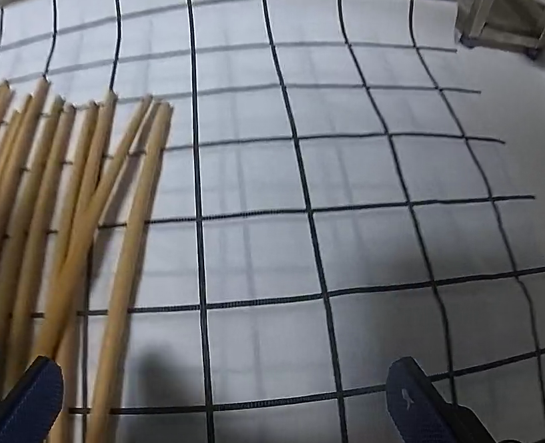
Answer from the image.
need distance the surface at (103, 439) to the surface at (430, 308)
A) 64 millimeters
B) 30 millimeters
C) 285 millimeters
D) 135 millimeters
D
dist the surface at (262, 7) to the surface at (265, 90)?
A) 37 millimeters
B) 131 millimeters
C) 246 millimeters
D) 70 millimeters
D
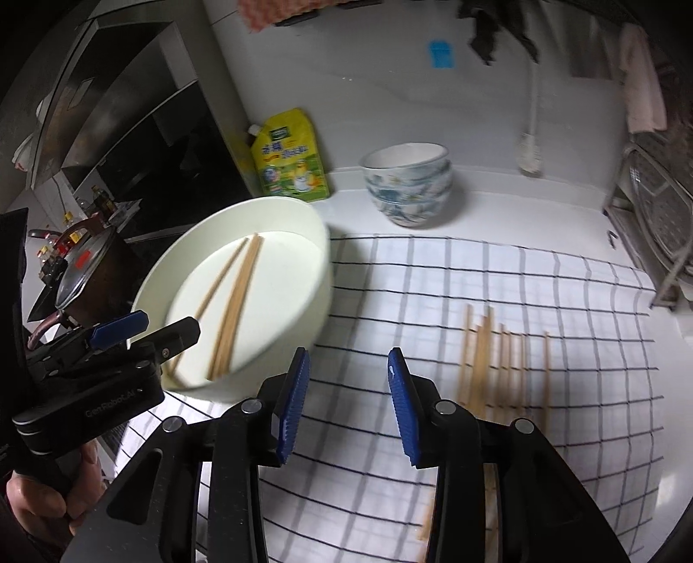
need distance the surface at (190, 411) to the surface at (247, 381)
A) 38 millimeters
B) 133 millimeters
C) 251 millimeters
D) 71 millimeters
B
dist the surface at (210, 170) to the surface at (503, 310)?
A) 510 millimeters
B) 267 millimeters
A
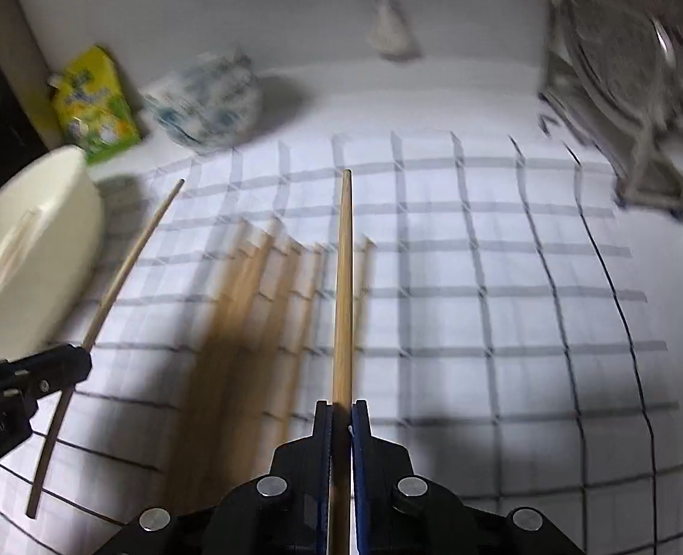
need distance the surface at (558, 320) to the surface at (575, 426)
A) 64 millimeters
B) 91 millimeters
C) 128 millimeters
A
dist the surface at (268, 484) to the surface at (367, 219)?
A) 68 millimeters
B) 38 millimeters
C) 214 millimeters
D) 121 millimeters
C
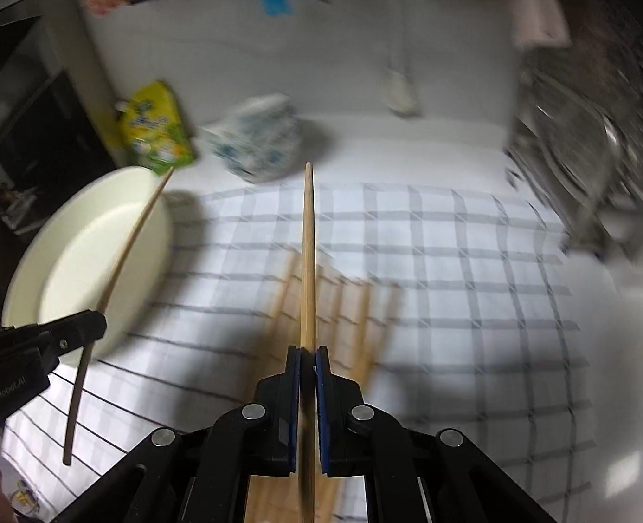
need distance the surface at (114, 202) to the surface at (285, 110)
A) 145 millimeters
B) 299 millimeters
B
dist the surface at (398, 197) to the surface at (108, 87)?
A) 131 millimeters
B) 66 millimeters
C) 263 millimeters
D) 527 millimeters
D
